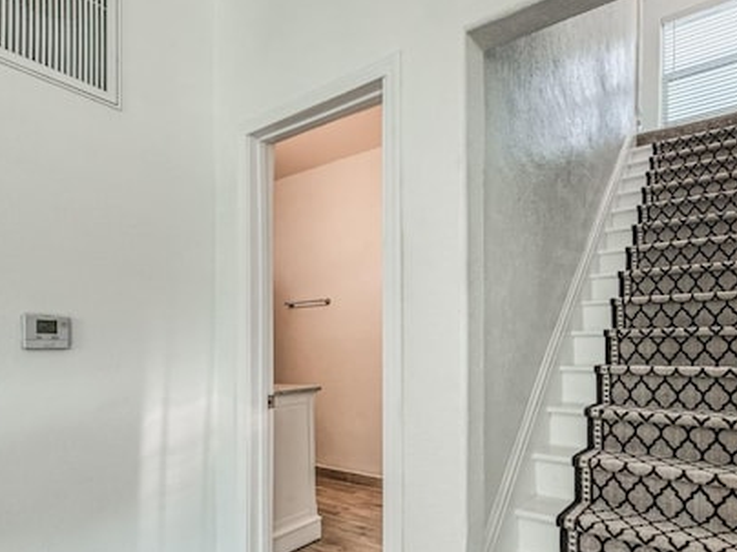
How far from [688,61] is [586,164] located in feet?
10.7

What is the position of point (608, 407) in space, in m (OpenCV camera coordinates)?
(0.96, 0.52, 1.93)

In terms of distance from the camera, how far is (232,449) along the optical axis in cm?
221

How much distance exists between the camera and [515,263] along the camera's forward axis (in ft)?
6.19

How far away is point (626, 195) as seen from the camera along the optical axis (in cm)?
326

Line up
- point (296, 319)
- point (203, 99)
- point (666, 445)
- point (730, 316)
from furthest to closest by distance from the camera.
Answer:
point (296, 319)
point (203, 99)
point (730, 316)
point (666, 445)

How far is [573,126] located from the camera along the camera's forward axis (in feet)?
8.70

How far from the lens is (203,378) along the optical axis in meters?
2.29

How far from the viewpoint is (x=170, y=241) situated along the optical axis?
226cm

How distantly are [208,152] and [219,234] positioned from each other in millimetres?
372

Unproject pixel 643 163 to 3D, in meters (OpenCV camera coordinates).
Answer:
(1.98, -0.81, 3.60)

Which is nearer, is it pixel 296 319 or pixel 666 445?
pixel 666 445

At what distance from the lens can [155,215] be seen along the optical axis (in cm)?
222

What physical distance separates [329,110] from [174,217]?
79cm

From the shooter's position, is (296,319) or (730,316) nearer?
(730,316)

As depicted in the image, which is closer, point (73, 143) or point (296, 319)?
point (73, 143)

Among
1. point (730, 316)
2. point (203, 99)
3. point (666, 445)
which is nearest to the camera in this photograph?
point (666, 445)

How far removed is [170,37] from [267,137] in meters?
0.59

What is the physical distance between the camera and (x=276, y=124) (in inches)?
85.7

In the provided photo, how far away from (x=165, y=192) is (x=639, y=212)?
257 centimetres

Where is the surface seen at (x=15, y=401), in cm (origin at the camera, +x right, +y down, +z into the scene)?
(-113, 42, 180)

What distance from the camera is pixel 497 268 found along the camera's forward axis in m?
1.74

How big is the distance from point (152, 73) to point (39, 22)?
389 mm
